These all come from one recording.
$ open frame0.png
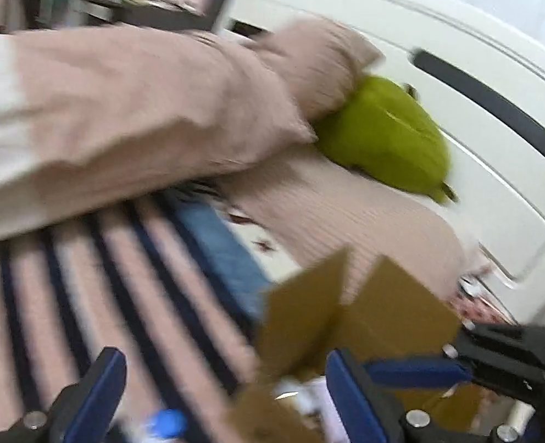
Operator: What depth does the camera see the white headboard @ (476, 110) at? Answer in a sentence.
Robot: It's roughly 660 millimeters from the lens.
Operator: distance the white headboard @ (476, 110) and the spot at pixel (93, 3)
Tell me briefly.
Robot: ~1984 millimeters
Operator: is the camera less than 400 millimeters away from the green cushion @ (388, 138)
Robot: no
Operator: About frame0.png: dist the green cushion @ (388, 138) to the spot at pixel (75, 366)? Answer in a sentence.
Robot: My estimate is 646 millimeters.
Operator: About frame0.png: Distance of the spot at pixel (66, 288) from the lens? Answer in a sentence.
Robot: The spot at pixel (66, 288) sits about 343 millimeters away.
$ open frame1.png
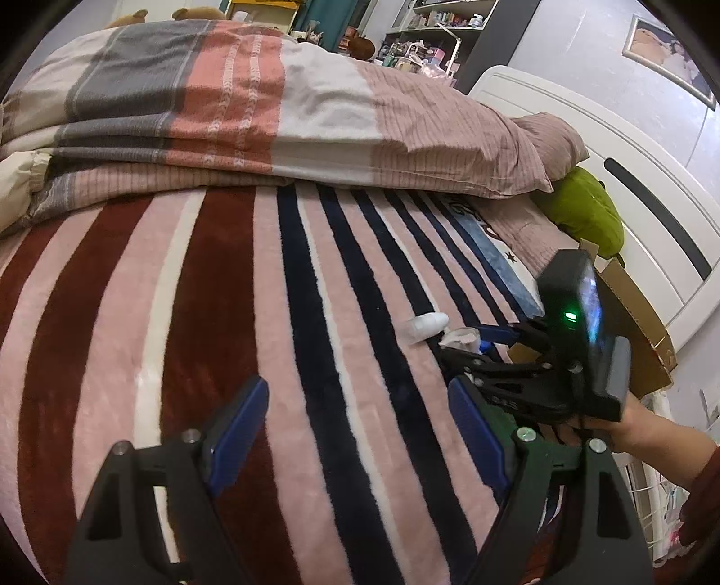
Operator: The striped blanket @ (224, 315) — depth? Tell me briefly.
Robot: Around 212 millimeters.
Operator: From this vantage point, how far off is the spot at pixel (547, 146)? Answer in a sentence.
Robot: I'd estimate 469 millimeters.
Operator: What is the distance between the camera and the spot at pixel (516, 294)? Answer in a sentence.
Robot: The spot at pixel (516, 294) sits about 424 millimeters away.
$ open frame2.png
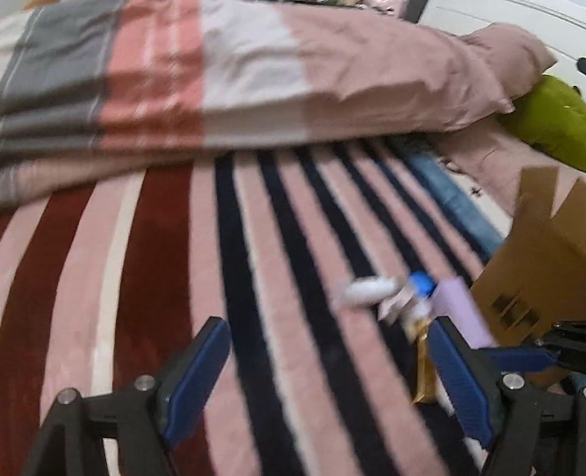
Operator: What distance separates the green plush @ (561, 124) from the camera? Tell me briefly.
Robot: Around 467 millimeters.
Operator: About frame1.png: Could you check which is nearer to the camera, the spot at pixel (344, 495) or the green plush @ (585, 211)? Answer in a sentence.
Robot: The spot at pixel (344, 495) sits closer.
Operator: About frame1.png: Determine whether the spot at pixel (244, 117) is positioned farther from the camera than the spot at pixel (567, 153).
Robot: no
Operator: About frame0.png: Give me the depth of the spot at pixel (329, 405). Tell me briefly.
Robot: 289 millimeters from the camera.
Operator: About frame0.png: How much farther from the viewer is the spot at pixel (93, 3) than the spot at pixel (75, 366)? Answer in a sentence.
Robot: I'd say 1205 millimeters.
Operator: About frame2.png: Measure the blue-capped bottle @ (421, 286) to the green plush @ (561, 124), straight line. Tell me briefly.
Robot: About 608 millimeters apart.
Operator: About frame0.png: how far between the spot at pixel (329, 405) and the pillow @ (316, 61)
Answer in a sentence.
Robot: My estimate is 538 millimeters.
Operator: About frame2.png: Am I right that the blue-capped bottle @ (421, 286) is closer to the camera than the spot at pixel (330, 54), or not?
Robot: yes
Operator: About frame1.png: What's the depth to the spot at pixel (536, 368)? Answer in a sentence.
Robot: That's 177 millimeters.
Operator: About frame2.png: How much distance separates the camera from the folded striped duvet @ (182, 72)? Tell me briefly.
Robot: Somewhere near 385 millimeters.
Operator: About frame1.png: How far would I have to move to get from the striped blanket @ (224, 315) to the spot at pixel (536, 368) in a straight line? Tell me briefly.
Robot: Somewhere around 255 millimeters.
